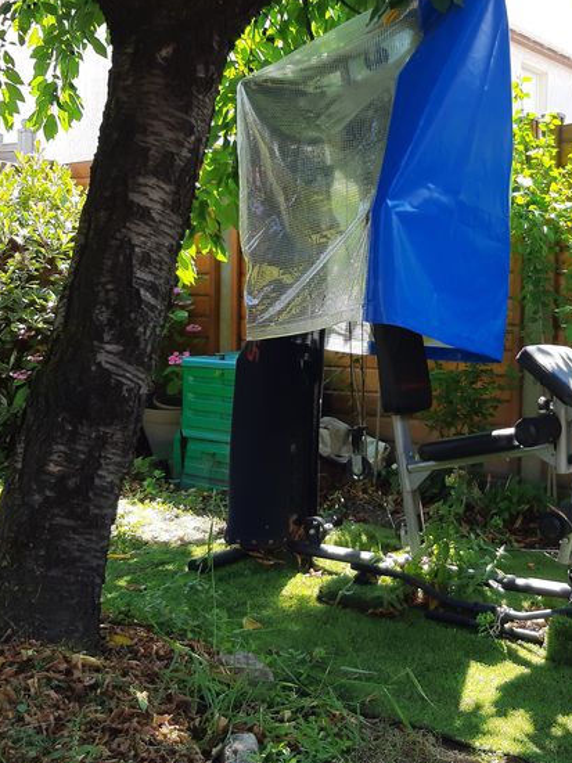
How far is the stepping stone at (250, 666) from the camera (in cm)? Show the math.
Edge pixels: (223, 654), (272, 682)
Real size ≈ 15.9 cm
Size in pixels = sqrt((272 - 223)^2 + (682 - 654)^2) = 56 px
Focal length ≈ 1080 px
Depth = focal length * real size / size in pixels = 1080 * 15.9 / 56 = 306.6 cm
